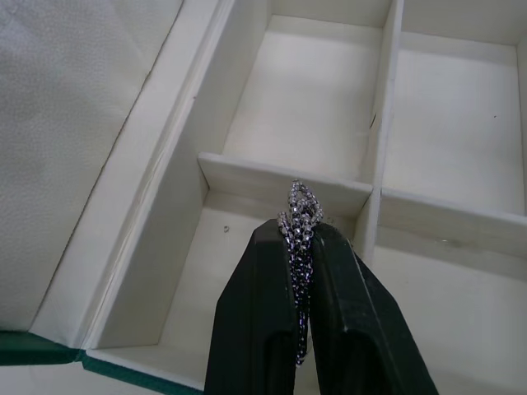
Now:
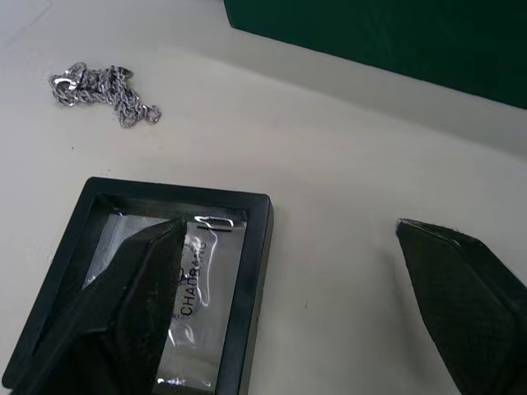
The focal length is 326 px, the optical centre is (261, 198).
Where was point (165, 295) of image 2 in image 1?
on the gripper
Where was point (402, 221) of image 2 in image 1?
on the gripper
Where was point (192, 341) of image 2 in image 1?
out of view
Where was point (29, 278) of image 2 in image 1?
out of view
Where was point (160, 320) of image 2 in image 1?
on the gripper
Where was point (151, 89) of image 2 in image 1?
out of view
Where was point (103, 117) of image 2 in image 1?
out of view
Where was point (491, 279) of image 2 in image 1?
on the gripper
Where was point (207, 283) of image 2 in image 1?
out of view
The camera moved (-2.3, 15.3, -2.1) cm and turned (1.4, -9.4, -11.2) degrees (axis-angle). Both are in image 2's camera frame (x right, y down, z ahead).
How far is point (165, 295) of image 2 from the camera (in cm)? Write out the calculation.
In image 1: it moves with the camera, so can't triangulate
Estimated depth ≈ 7.8 cm
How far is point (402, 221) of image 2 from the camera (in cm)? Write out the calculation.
In image 1: it moves with the camera, so can't triangulate
Estimated depth ≈ 9.8 cm
